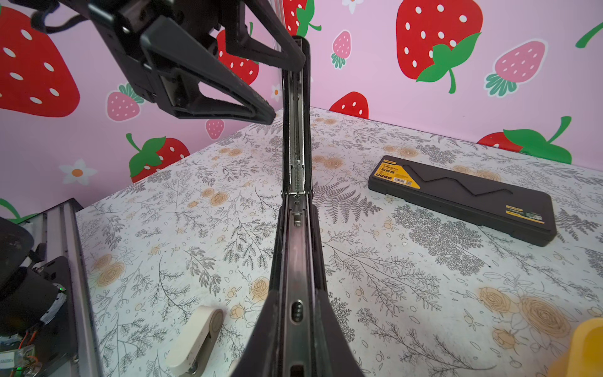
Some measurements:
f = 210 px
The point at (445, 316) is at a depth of 9.4 in.
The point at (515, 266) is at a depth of 10.6 in.
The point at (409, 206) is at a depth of 14.5 in.
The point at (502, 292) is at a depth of 9.8 in.
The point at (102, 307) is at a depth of 11.8 in.
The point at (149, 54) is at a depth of 4.6 in.
